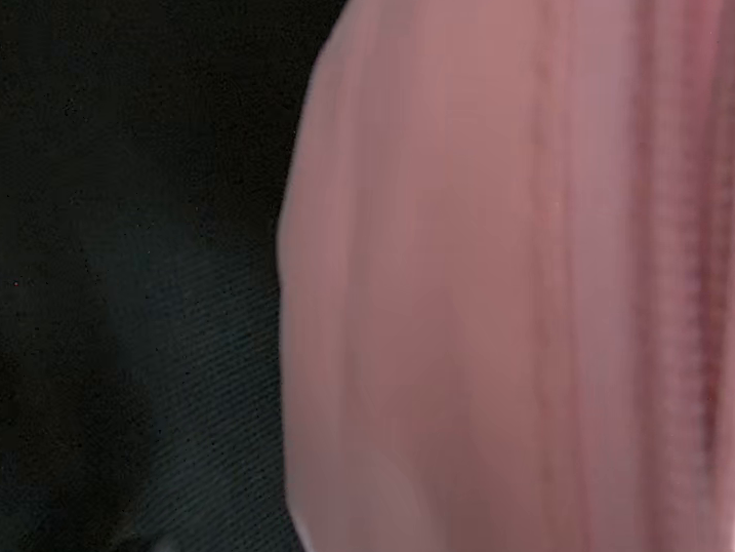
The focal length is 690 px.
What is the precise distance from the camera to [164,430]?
125 mm

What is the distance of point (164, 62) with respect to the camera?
112 mm

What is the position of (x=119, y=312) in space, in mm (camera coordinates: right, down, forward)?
(-37, 4, 118)

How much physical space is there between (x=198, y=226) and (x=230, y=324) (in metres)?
0.017

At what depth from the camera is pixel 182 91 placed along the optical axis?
11.4 centimetres

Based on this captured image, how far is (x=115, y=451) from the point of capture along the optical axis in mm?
122

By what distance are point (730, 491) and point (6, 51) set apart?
0.106 m

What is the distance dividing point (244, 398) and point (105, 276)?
0.099 ft

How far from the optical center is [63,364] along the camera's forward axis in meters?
0.117

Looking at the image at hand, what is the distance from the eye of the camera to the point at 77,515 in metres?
0.121

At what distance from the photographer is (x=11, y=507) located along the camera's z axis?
0.383 feet

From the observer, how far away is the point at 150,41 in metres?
0.110

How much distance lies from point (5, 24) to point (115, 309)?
42 millimetres

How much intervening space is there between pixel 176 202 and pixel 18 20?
0.032 m

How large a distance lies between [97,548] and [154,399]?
22 millimetres

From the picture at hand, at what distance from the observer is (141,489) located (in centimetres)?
12.5

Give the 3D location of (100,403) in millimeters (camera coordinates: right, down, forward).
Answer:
(-39, 17, 120)

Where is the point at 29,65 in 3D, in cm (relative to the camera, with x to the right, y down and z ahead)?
(-4.6, -2.8, 10.5)
